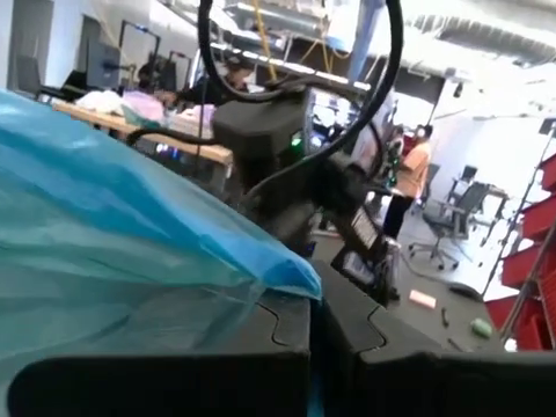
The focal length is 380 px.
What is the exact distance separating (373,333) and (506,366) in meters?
0.029

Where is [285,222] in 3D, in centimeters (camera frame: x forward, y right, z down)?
(27.3, 0.5, 1.1)

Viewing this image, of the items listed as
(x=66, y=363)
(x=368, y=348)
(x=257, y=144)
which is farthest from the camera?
(x=257, y=144)

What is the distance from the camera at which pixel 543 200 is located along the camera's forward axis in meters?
2.214

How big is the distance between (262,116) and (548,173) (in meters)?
2.545

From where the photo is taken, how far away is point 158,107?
2689 millimetres

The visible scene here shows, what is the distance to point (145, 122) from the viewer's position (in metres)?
2.561

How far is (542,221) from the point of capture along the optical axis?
2.139 meters

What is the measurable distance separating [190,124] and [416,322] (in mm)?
1941

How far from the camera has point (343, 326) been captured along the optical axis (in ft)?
0.221

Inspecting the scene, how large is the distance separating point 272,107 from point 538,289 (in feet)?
7.663

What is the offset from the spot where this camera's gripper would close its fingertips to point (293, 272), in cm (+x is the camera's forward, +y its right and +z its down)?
(-1.9, -0.6, -0.5)

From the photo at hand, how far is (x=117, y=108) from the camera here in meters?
2.752

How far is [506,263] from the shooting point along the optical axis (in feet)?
7.835

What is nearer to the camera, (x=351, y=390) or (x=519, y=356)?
(x=519, y=356)

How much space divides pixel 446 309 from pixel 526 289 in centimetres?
126.3

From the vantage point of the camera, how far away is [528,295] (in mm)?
2076

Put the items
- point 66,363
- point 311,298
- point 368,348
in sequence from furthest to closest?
point 311,298 → point 368,348 → point 66,363

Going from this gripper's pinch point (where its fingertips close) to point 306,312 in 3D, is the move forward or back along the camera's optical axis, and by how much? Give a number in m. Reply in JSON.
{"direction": "back", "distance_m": 0.038}

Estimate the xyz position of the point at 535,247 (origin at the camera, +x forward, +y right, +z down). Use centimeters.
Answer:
(214.2, 148.4, 22.4)

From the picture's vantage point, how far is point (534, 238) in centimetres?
220.0

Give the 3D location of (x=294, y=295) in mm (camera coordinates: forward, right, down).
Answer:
(78, 3, 18)

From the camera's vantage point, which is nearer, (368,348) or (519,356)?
(519,356)

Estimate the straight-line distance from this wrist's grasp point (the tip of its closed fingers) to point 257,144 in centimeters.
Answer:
14.8

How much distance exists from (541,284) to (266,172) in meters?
2.275

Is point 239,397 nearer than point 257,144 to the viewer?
Yes
